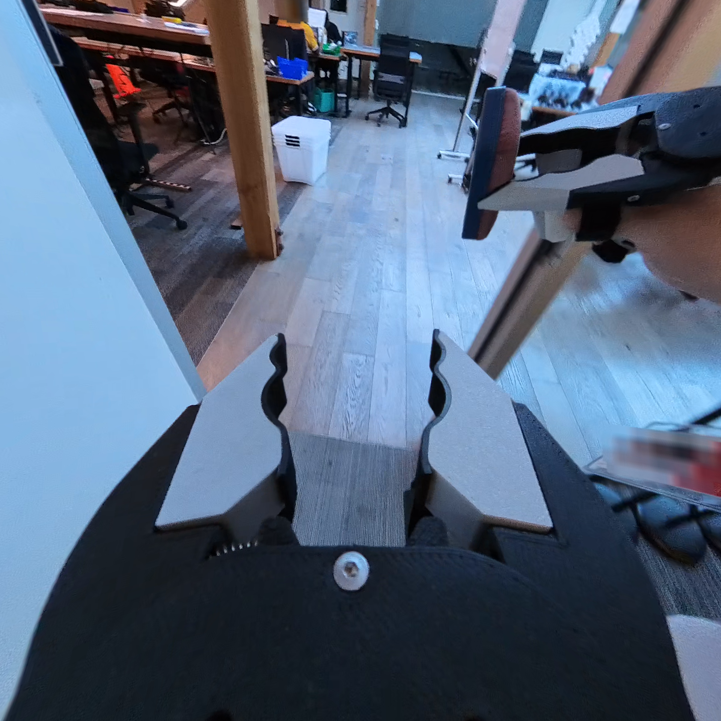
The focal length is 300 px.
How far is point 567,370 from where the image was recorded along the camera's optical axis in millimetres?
1650

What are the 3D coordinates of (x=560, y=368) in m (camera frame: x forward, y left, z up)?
(1.665, -1.103, -0.042)

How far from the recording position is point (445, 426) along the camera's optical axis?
82 millimetres

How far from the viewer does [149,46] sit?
1.814m

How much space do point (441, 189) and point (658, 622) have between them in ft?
12.581

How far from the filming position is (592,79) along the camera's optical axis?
3495 mm

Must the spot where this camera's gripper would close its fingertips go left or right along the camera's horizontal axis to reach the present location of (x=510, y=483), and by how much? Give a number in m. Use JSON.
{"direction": "right", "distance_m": 0.034}

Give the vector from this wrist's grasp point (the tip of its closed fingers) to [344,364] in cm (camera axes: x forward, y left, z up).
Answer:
(136.5, 7.9, -3.2)

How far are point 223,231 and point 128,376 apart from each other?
6.699 feet

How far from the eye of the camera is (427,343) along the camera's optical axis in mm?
1674

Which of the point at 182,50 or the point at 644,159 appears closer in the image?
the point at 644,159

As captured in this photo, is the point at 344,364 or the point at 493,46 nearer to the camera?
the point at 344,364

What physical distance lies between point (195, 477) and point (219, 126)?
477.3 centimetres

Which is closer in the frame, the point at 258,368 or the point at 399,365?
the point at 258,368

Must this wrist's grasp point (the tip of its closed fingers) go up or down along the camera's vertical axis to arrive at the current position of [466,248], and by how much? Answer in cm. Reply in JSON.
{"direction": "up", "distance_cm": 89.0}

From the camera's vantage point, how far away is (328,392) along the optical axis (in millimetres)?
1397

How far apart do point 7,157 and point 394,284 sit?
71.02 inches

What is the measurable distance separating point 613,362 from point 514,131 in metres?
2.047

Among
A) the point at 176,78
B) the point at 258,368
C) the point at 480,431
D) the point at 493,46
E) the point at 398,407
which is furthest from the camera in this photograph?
the point at 176,78

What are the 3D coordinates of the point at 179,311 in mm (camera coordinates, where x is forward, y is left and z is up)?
(1646, 984, 267)

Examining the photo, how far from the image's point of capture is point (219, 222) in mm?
2319

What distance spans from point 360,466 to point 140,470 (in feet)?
3.867

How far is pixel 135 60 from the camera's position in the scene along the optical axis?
3.104 metres

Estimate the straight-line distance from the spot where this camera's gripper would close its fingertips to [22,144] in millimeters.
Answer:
563

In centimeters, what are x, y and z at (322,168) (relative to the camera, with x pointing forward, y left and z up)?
(311.5, 39.6, 198.2)

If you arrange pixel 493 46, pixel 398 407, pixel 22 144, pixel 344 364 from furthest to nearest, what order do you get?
pixel 493 46, pixel 344 364, pixel 398 407, pixel 22 144

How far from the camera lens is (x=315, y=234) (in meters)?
2.341
